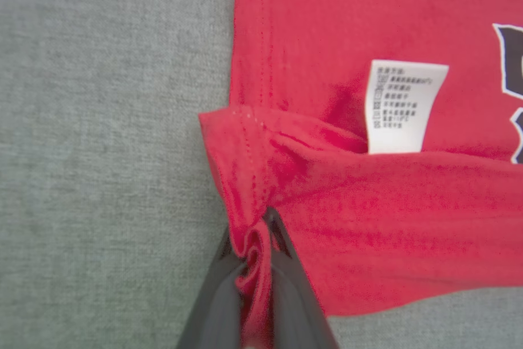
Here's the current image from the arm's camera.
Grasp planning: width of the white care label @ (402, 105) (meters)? 0.025 m
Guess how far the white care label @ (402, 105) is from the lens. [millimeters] 103 mm
